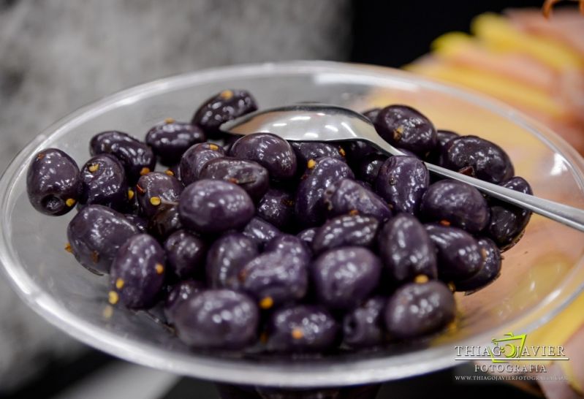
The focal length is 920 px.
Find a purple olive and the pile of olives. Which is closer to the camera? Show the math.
Purple olive: pixel (217, 320), depth ≈ 25.6 cm
Pile of olives: pixel (283, 229), depth ≈ 31.4 cm
Compare the depths: 25.6 < 31.4
Closer to the camera: purple olive
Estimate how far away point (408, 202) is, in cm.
30.5
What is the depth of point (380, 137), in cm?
33.7
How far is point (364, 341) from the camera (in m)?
0.262
